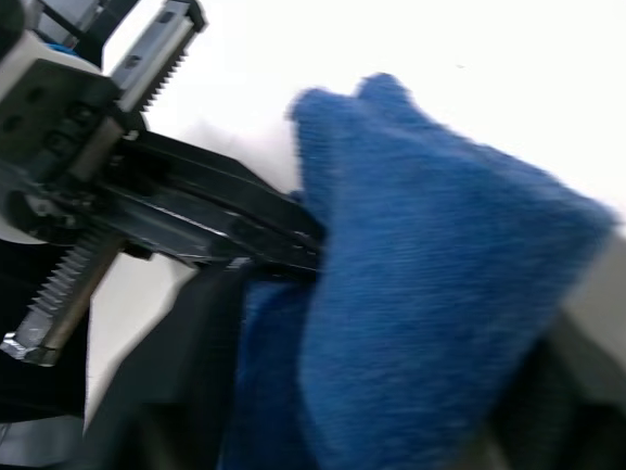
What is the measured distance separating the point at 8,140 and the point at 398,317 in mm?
102

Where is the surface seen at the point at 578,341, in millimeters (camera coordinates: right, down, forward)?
(43, 17, 69)

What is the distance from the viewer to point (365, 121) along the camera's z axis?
70 millimetres

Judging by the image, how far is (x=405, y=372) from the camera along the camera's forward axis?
0.199 feet

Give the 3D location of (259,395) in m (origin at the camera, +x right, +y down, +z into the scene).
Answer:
(-0.011, 0.033, 0.087)

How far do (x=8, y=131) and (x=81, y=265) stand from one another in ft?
0.138

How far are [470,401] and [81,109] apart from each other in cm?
11.2

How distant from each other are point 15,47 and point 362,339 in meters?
0.110

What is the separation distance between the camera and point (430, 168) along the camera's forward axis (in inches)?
2.58

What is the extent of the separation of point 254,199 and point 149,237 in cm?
2.9

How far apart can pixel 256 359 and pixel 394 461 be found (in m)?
0.039

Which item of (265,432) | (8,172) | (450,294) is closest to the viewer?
(450,294)

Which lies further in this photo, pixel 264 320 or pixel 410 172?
pixel 264 320

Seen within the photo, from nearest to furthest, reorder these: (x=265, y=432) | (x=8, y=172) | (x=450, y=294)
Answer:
(x=450, y=294) → (x=265, y=432) → (x=8, y=172)

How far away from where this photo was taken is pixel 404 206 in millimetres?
62

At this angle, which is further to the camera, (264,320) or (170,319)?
(264,320)

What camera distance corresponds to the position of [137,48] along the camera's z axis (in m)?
0.130

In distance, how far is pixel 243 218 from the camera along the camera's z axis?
102 millimetres

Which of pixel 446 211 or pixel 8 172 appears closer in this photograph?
pixel 446 211

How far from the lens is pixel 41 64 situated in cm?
10.7

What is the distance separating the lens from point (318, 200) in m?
0.095

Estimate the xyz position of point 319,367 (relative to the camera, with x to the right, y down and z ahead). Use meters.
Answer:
(0.001, 0.021, 0.069)

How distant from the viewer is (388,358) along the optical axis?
61 mm
